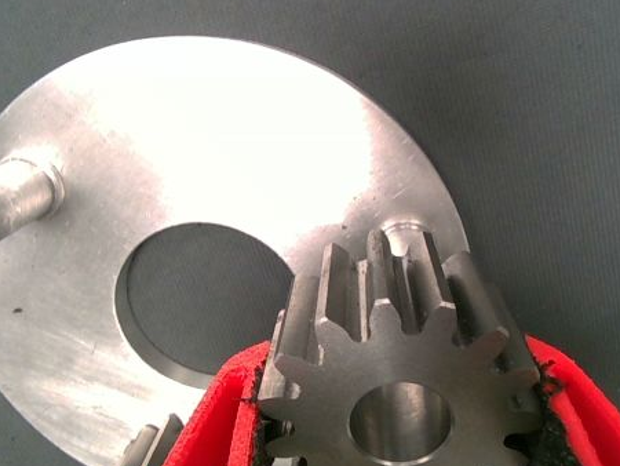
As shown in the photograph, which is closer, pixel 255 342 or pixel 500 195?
pixel 500 195

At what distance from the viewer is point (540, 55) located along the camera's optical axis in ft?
0.366

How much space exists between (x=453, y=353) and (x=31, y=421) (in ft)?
0.433

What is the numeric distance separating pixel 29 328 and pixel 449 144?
0.380 ft

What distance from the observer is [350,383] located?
0.243 ft

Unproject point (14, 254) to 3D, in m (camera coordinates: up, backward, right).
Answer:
(-0.005, -0.134, -0.072)

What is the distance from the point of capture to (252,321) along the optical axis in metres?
0.141

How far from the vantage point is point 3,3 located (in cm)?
12.0

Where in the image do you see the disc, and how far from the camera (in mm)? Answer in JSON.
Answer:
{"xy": [175, 153], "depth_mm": 121}

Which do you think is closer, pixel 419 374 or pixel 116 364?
pixel 419 374

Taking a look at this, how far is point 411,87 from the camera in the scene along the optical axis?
0.117m

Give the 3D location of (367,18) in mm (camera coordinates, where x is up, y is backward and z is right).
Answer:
(46, -113, 12)

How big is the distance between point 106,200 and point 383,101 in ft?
0.222

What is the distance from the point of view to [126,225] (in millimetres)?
128

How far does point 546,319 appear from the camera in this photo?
0.133 m

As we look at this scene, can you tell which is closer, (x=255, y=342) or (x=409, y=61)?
(x=409, y=61)

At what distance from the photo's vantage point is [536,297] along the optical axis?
0.131 meters

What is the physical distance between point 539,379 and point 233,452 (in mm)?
43
